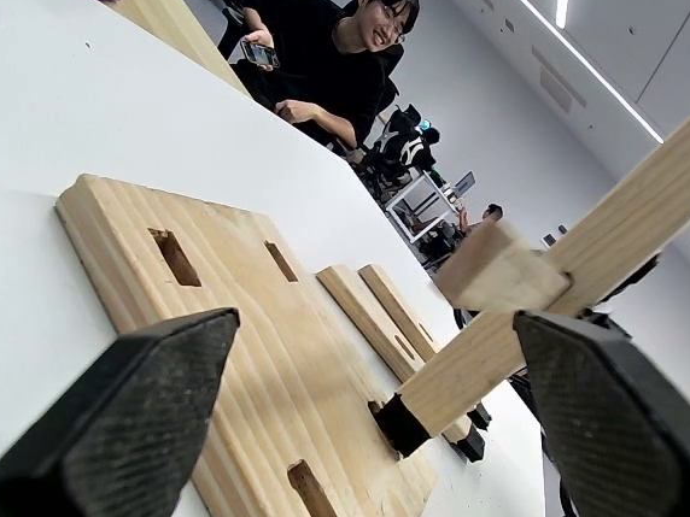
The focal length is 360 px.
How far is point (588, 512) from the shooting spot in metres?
0.061

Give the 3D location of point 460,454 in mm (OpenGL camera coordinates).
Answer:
(118, -201, -354)

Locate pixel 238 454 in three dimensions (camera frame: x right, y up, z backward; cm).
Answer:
(-4.1, -7.5, -13.8)

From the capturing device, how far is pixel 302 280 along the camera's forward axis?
0.286 metres

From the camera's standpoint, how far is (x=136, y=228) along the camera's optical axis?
0.607 ft

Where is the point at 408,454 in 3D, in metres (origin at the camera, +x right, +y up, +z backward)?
(0.041, -0.128, -0.228)

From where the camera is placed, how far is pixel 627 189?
18.9cm

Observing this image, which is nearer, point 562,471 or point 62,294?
point 562,471

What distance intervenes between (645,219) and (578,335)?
0.167m

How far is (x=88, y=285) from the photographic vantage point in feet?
0.588

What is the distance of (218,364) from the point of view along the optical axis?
9.0 cm

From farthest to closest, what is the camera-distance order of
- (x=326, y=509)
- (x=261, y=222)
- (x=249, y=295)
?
(x=261, y=222) > (x=249, y=295) > (x=326, y=509)

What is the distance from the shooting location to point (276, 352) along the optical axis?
20.0cm

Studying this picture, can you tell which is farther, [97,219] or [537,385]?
[97,219]

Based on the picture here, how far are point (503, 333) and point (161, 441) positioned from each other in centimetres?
19.6

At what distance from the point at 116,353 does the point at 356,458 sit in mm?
164

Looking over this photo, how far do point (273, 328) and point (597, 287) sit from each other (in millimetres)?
182

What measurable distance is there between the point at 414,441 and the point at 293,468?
0.325 ft

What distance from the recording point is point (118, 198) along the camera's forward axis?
7.49 inches

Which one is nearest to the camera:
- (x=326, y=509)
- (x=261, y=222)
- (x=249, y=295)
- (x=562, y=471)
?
(x=562, y=471)

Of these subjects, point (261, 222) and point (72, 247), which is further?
point (261, 222)

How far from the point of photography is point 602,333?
6.8 cm
